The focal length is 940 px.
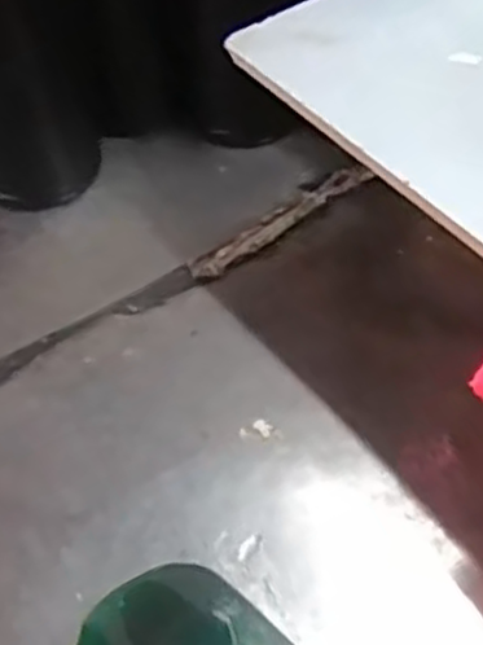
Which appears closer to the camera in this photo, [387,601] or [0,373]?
[387,601]

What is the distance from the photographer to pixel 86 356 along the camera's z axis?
480mm

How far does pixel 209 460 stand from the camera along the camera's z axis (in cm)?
42.9

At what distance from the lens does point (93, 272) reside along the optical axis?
514 mm

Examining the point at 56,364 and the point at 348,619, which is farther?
the point at 56,364

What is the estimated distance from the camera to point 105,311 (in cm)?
49.8

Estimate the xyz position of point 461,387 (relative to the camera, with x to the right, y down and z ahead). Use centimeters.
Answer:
(10.2, 3.0, 43.7)

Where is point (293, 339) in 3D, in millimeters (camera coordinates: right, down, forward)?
(26, 8, 476)

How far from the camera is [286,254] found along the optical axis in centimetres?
52.1

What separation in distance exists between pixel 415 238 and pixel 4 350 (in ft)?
0.74

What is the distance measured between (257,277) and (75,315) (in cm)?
9.8

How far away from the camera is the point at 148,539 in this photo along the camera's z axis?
1.327 ft

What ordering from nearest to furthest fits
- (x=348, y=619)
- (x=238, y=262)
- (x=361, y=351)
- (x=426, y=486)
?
1. (x=348, y=619)
2. (x=426, y=486)
3. (x=361, y=351)
4. (x=238, y=262)

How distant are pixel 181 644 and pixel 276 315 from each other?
17.9cm

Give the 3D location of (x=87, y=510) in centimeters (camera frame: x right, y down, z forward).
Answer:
(-6.6, 8.0, 41.8)

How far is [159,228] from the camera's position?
1.735 ft

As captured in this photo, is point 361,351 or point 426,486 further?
point 361,351

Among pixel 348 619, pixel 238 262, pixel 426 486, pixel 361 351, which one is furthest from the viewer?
pixel 238 262

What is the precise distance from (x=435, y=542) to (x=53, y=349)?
211 millimetres

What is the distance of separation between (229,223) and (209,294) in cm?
5.1

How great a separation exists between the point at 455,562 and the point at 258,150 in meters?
0.29

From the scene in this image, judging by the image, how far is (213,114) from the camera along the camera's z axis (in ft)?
1.90

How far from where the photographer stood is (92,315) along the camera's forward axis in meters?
0.50
